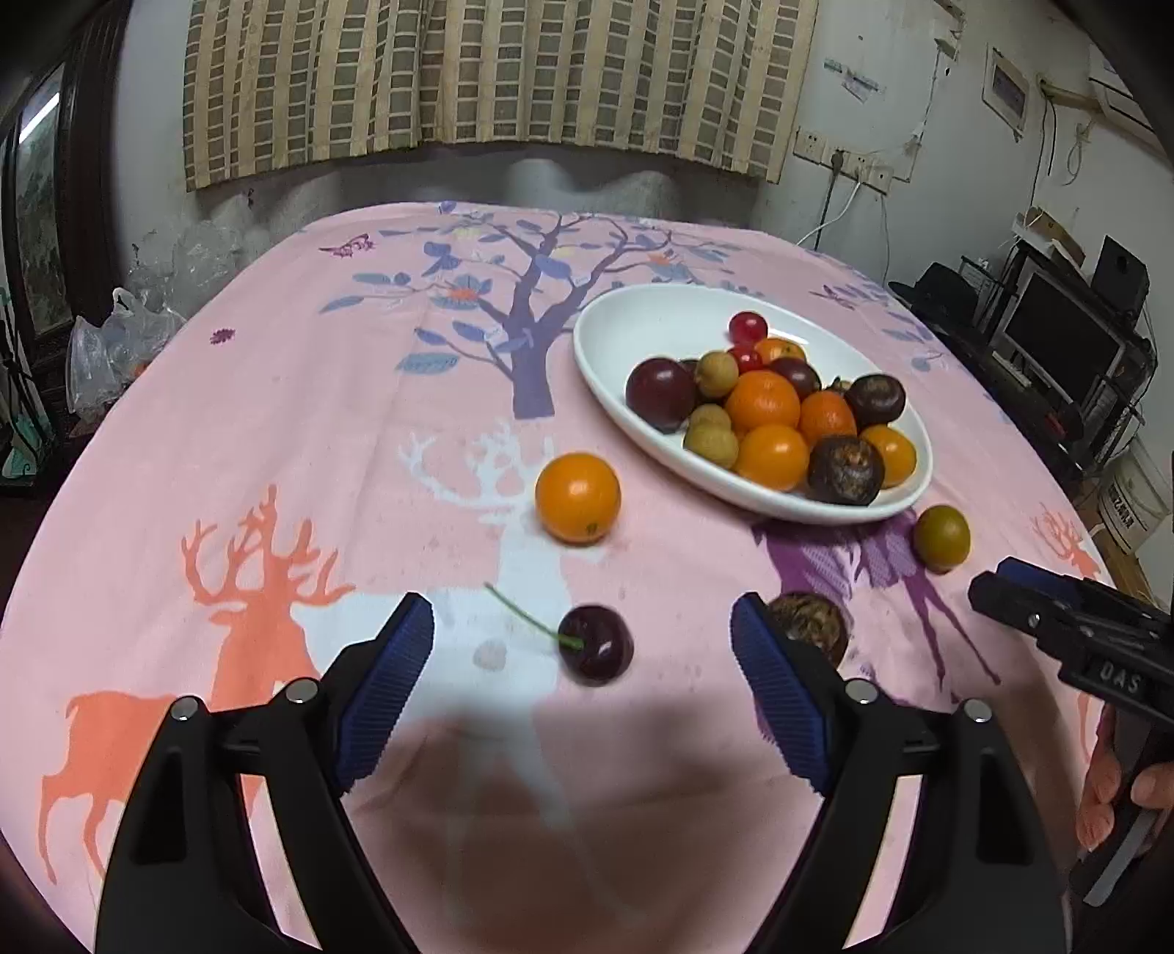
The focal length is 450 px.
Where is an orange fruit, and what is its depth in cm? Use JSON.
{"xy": [577, 492], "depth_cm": 18.5}
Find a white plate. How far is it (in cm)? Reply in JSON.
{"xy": [637, 323], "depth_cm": 32.6}
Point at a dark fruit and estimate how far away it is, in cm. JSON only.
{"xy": [845, 472], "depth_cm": 19.6}
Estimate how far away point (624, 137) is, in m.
0.752
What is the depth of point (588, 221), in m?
0.515
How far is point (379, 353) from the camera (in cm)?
28.2
